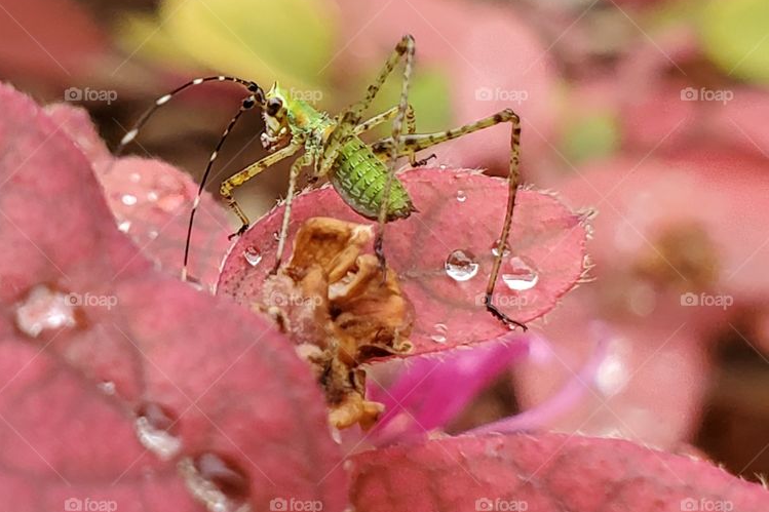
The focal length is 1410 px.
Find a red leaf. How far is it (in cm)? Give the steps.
Location: (434, 245)
Endpoints: (231, 251), (582, 254)
Size in pixels = sqrt((582 - 231)^2 + (254 - 251)^2) = 351 px
Real size: about 1.0 cm
Distance = focal length * real size / size in pixels = 1410 * 1.0 / 351 = 4.0 cm
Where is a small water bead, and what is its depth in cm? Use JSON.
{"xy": [217, 483], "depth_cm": 3.6}
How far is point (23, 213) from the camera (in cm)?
3.5
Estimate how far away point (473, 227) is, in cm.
4.2
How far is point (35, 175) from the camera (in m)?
0.04
